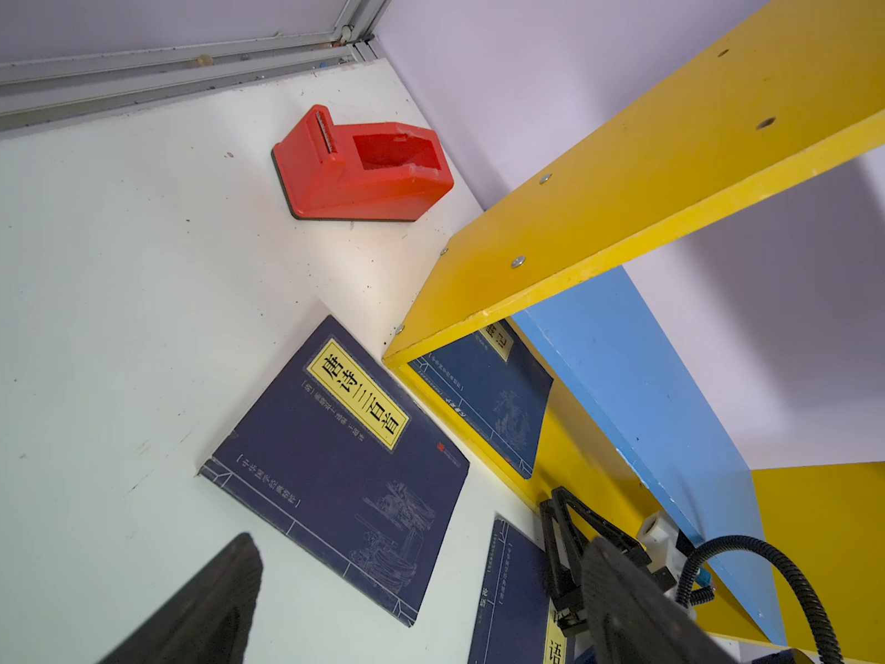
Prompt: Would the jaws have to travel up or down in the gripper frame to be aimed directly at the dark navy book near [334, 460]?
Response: down

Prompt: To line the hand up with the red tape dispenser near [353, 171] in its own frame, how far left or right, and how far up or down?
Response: 5.4 centimetres left and 6.5 centimetres up

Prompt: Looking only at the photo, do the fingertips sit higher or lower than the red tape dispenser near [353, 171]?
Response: lower

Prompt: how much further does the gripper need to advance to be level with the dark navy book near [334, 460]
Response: 14.9 centimetres

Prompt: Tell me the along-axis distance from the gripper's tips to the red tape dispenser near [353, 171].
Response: 26.9 centimetres

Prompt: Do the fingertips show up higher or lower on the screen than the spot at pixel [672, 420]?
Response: lower

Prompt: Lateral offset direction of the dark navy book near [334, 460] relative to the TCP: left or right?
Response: left

